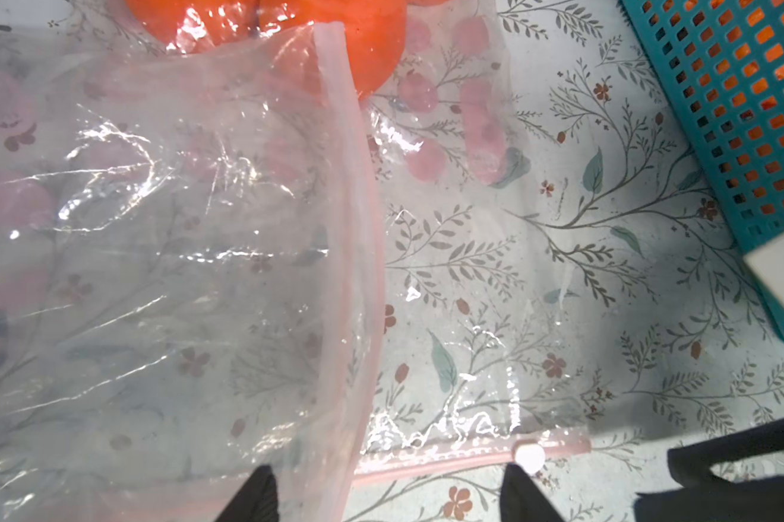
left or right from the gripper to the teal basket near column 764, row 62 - right
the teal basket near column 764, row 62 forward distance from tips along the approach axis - 0.18m
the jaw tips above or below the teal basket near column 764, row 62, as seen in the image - below
